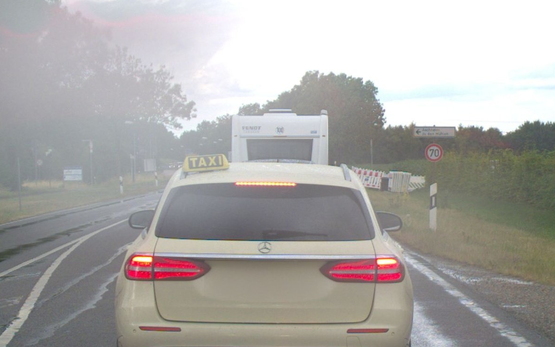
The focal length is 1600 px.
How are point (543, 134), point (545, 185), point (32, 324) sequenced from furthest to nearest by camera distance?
point (543, 134) → point (545, 185) → point (32, 324)

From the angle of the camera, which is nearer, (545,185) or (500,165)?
(545,185)

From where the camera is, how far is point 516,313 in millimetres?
16226

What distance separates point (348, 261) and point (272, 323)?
0.55 meters

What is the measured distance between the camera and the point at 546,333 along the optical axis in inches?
555

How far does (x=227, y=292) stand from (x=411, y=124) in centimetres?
4457

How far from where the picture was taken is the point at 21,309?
16.0m

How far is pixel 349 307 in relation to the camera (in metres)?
9.02

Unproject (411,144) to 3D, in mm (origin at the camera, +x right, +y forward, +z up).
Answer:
(4442, 53033, 941)

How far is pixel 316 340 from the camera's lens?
353 inches

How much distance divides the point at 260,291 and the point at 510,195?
151ft

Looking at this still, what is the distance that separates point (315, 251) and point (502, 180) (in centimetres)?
4989

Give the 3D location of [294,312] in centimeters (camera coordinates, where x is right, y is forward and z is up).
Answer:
(9, 900, -78)

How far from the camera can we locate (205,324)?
902 centimetres

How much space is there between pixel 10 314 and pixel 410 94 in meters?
38.9

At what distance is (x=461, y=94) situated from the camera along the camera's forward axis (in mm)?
52746

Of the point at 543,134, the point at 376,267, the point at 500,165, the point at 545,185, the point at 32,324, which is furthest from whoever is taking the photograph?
the point at 500,165

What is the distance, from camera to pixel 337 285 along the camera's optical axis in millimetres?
9040

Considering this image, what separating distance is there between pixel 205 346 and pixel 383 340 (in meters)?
0.99

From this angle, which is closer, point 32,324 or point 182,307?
point 182,307

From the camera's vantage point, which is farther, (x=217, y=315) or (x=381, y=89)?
(x=381, y=89)

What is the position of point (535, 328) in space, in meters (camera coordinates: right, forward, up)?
(2.33, 14.44, -1.39)

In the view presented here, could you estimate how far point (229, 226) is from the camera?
9051mm
